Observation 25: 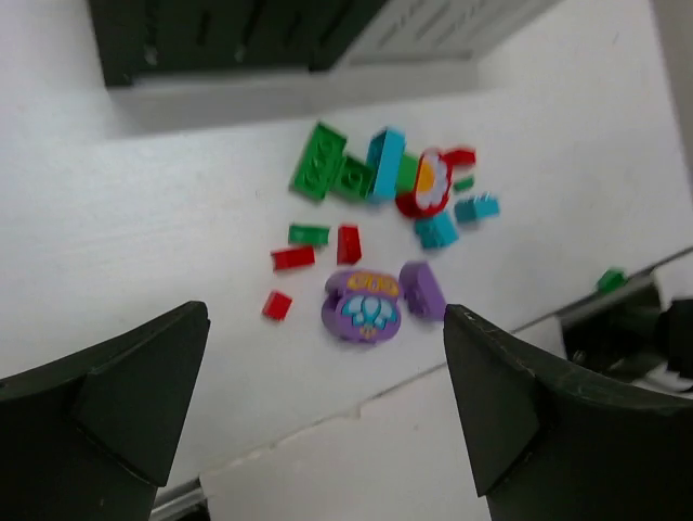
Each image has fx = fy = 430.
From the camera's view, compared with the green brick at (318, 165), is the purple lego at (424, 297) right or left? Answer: Right.
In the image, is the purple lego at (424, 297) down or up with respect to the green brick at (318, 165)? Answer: Down.
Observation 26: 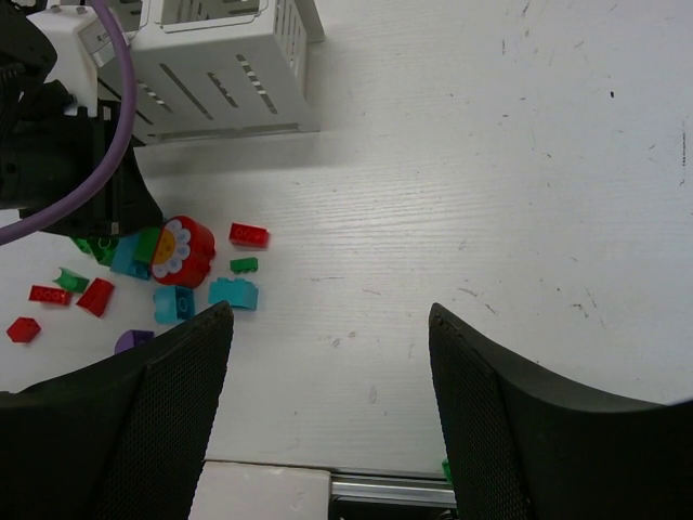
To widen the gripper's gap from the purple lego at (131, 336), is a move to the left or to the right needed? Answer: Right.
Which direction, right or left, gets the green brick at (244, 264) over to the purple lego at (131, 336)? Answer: Left.
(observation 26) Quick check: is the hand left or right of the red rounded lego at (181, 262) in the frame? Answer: Right.
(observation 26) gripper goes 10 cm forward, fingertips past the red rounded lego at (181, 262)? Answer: No.
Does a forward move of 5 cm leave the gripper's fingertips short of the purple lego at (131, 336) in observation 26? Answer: Yes.
